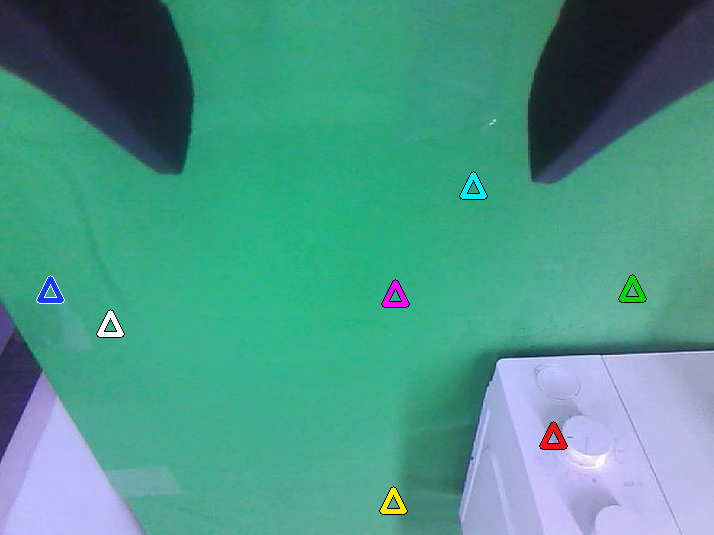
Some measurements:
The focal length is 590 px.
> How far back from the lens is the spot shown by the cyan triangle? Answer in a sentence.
Seen from the camera, the spot shown by the cyan triangle lies at a depth of 16.7 inches.
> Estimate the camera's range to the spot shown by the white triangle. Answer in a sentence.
Along the camera's viewing axis, the spot shown by the white triangle is 19.6 inches out.
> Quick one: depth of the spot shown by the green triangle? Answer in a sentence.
The spot shown by the green triangle has a depth from the camera of 19.4 inches.
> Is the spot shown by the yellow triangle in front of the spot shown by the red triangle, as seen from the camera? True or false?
False
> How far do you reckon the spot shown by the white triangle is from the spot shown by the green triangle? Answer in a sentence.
A string stretched from the spot shown by the white triangle to the spot shown by the green triangle would measure 17.1 inches.
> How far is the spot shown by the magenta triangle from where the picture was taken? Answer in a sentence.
The spot shown by the magenta triangle has a depth from the camera of 19.2 inches.
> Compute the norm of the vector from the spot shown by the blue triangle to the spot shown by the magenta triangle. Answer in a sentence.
The straight-line distance between the spot shown by the blue triangle and the spot shown by the magenta triangle is 10.8 inches.
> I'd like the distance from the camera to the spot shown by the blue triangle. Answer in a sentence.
From the viewpoint of this photo, the spot shown by the blue triangle is 18.5 inches away.
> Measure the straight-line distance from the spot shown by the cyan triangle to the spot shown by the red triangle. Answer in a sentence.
Going straight from the spot shown by the cyan triangle to the spot shown by the red triangle covers 7.9 inches.
